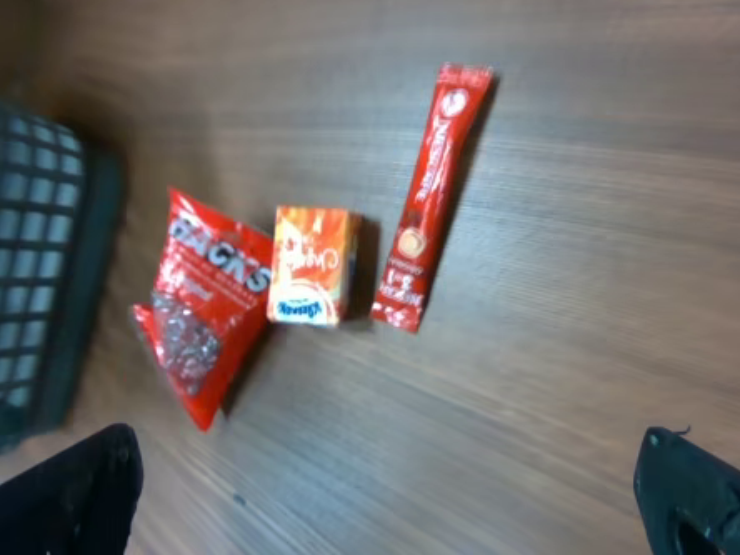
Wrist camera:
To fit around the packet at <202, 322>, the fingers should spread three inches.
The object referred to as the packet at <202, 322> is roughly five inches long.
